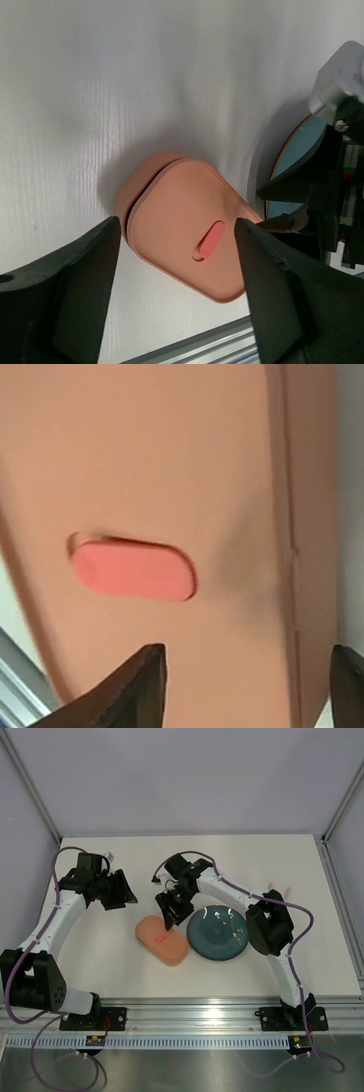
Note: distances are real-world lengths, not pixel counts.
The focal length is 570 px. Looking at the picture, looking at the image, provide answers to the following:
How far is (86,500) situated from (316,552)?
70 millimetres

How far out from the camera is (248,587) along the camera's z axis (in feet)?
0.520

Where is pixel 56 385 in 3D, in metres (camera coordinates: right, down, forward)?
(-0.033, -0.043, 0.160)

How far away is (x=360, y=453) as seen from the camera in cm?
17.3

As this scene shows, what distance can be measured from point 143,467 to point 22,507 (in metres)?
0.053

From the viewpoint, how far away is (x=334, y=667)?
133 millimetres

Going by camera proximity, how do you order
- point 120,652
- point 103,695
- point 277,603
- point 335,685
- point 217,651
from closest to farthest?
point 103,695
point 335,685
point 277,603
point 217,651
point 120,652

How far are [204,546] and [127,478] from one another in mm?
29

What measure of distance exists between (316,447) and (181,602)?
61 mm

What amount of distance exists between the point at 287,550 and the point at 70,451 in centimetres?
6.9

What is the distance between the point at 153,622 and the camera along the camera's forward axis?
0.614 ft

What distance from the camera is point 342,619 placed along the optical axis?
8.11 inches

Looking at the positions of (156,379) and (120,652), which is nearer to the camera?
(156,379)

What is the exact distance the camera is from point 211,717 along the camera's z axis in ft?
0.646

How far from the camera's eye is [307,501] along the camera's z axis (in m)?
0.156

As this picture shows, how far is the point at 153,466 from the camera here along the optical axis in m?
0.156

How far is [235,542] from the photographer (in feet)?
0.502

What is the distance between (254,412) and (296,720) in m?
0.101

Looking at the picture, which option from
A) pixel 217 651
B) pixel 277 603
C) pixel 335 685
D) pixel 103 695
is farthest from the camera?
pixel 217 651

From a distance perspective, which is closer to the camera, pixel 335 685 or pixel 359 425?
pixel 335 685

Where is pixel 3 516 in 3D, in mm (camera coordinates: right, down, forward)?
(-58, -10, 196)

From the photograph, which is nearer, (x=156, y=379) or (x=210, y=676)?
(x=156, y=379)

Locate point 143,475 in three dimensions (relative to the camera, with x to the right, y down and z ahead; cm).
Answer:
(-1.0, -1.9, 15.9)
